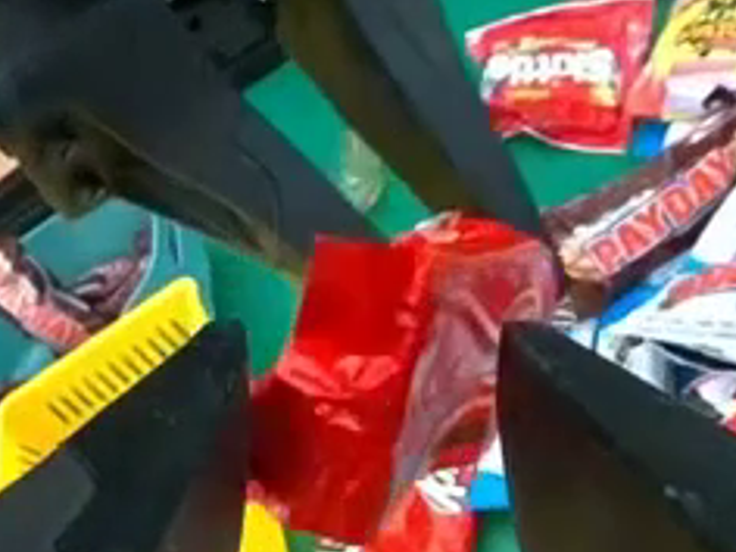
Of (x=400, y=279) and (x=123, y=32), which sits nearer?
(x=400, y=279)

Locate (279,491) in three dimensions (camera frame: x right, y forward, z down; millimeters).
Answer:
(-10, 106, 22)

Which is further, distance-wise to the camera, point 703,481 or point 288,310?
point 288,310

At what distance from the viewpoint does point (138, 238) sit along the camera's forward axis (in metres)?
0.52

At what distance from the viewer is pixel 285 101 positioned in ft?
1.88

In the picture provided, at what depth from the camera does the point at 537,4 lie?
1.633ft

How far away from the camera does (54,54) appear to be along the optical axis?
137 mm

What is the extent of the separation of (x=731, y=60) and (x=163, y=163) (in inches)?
11.51

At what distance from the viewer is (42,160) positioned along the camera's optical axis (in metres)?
0.15

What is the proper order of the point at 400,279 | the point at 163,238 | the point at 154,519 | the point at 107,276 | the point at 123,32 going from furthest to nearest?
the point at 107,276 > the point at 163,238 > the point at 123,32 > the point at 400,279 > the point at 154,519

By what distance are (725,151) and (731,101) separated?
22 millimetres

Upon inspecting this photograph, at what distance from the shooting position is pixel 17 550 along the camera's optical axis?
0.198ft

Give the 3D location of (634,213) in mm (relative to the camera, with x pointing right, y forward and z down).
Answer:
(87, 347, -21)

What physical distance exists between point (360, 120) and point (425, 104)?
0.88 inches

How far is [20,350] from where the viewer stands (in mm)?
542

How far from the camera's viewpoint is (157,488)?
0.228 feet

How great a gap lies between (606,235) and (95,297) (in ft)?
0.87

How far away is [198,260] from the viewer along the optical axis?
1.589 feet

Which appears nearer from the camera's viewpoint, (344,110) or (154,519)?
(154,519)

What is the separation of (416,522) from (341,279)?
0.808ft

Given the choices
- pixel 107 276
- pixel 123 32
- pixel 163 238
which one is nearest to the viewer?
pixel 123 32

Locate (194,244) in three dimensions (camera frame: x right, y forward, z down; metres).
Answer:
(-0.086, 0.493, -0.016)

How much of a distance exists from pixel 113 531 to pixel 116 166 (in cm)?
10.8
